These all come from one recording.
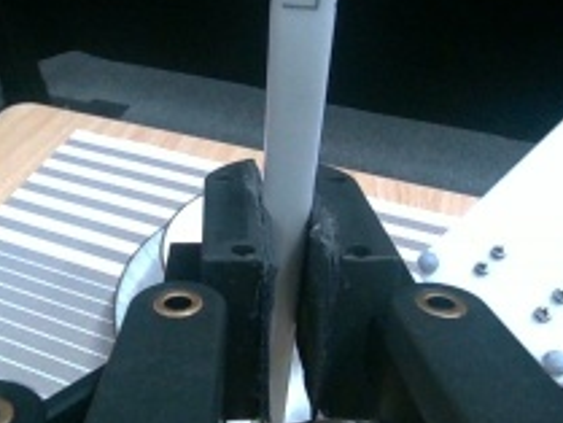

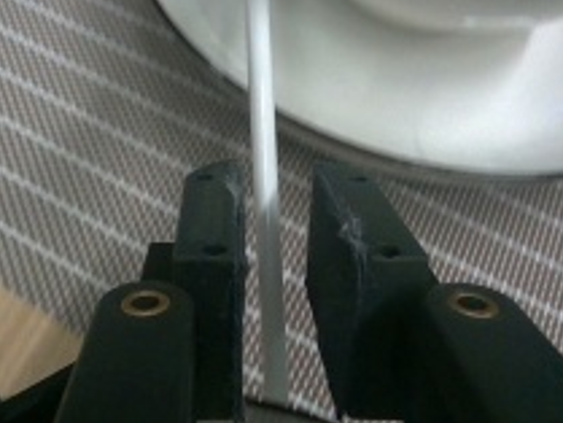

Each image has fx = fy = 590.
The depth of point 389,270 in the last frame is 7.9 cm.
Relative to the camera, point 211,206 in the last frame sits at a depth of 9.1 cm.
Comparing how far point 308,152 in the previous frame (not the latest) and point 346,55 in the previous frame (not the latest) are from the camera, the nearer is point 308,152 in the previous frame (not the latest).
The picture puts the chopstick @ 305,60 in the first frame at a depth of 7.5 cm.
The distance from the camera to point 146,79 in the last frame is 16.6 cm.
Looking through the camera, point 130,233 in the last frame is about 14.4 cm away.
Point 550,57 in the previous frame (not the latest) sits 129.7 cm from the camera.
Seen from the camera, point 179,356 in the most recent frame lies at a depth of 6.3 cm.
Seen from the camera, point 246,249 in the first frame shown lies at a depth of 8.2 cm.
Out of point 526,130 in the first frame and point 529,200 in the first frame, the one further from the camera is point 526,130 in the first frame.
